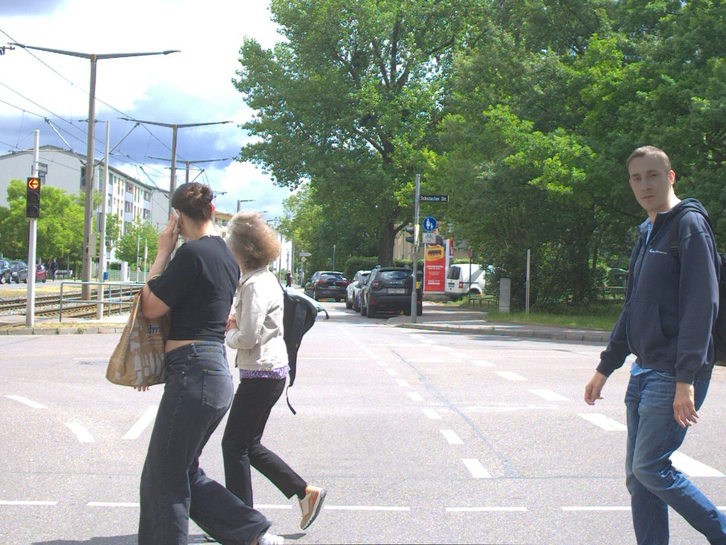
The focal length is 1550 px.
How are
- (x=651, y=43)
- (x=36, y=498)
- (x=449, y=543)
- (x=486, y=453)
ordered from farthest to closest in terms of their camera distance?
(x=651, y=43) → (x=486, y=453) → (x=36, y=498) → (x=449, y=543)

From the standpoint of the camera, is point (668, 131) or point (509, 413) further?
point (668, 131)

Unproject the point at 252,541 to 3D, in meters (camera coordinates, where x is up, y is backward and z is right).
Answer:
(-1.13, -6.61, -0.47)

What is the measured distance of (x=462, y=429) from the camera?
1371cm

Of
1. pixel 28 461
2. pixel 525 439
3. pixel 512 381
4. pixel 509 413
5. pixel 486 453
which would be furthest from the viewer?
pixel 512 381

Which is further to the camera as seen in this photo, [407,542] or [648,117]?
[648,117]

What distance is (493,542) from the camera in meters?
8.16

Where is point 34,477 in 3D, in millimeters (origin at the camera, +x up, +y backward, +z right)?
(-1349, -10344, -2177)

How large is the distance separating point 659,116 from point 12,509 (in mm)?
33505

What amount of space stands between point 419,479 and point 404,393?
6.99 meters

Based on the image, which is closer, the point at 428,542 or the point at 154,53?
the point at 428,542

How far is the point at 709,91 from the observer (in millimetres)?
39712

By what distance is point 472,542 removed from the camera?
8173mm

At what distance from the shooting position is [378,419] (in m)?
14.4

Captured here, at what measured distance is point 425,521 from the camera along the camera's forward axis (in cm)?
883

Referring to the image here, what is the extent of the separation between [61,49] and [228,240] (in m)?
56.0

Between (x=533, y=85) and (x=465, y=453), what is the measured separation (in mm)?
38616

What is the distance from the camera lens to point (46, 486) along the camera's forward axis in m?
9.96

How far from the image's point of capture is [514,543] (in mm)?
8225

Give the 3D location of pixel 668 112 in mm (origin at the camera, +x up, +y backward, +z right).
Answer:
(4147, -40405, 7973)

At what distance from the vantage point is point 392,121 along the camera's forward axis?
7946cm

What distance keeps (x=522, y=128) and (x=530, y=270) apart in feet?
20.6

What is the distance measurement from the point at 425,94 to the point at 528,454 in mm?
68624
